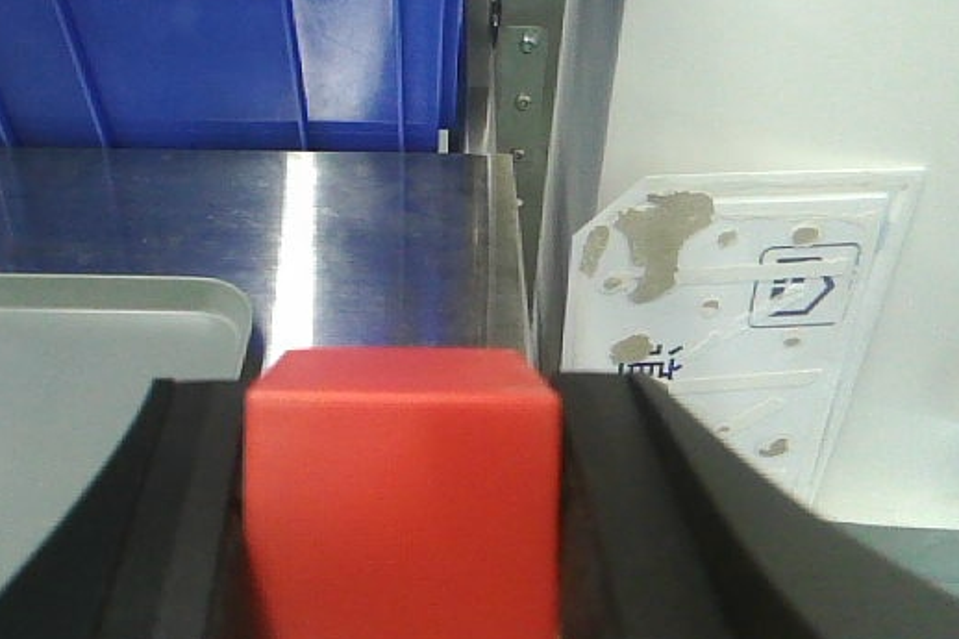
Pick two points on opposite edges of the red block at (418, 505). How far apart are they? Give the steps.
Real size ~ 3.2 cm
Opposite edges: (245, 505), (560, 505)
Size in pixels = 560 - 245 = 315 px
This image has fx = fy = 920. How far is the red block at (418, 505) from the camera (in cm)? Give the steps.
Depth = focal length * real size / size in pixels = 920 * 3.2 / 315 = 9.3 cm
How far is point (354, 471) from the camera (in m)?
0.092
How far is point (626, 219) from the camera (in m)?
0.868
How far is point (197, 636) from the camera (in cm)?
7.3
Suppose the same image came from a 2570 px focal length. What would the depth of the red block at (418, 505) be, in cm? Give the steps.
Depth = focal length * real size / size in pixels = 2570 * 3.2 / 315 = 26.1 cm
